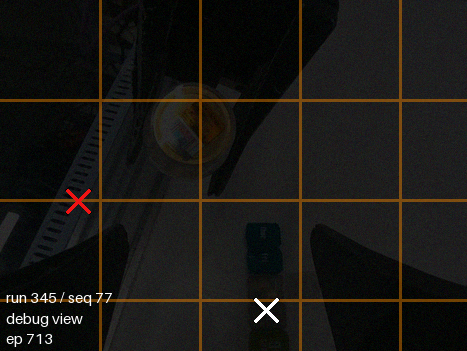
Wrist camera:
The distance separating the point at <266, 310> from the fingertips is 210 millimeters.
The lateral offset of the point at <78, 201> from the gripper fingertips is 175 millimeters to the left.
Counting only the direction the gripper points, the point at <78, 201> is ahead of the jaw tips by 154 millimeters.
